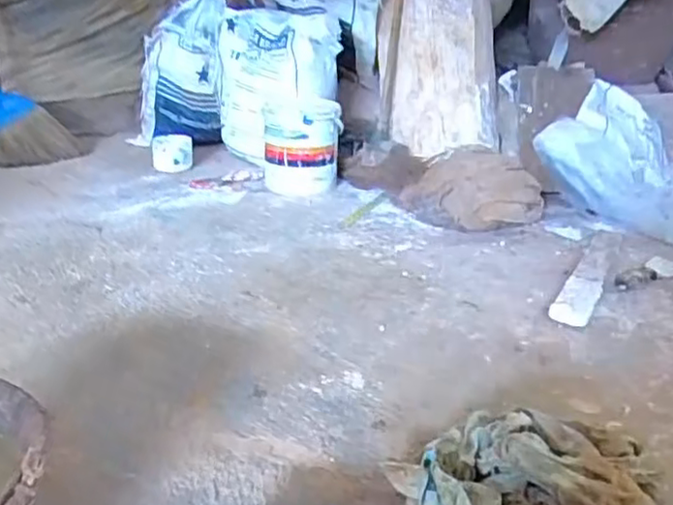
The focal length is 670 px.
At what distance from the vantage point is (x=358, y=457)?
0.75 meters

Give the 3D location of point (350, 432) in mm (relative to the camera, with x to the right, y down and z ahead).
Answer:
(16, 211, 786)

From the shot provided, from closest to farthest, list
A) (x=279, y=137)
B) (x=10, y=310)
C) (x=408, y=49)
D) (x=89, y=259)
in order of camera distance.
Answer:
(x=10, y=310) < (x=89, y=259) < (x=279, y=137) < (x=408, y=49)

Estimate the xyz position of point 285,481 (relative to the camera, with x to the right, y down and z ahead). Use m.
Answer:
(-0.055, 0.245, 0.719)

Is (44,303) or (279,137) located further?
(279,137)

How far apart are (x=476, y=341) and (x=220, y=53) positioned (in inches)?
42.04

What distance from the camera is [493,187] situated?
1.29 meters

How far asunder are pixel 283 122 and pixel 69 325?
2.278ft

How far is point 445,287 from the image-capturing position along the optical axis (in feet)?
3.61

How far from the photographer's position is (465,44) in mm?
1539

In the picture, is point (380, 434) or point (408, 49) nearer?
point (380, 434)

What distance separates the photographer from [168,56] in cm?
171.9

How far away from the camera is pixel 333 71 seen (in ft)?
5.44

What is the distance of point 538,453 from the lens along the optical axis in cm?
62.0

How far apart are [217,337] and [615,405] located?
1.758 feet

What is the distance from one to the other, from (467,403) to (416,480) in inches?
8.42

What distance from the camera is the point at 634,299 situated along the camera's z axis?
108.0 centimetres

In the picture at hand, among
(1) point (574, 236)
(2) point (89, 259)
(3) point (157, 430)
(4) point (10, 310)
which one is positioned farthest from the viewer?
(1) point (574, 236)

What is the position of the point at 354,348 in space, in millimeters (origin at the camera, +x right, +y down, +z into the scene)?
(25, 134, 929)

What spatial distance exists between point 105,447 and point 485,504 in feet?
1.34

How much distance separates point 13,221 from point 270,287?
618 millimetres

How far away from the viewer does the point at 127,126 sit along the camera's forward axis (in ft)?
6.66
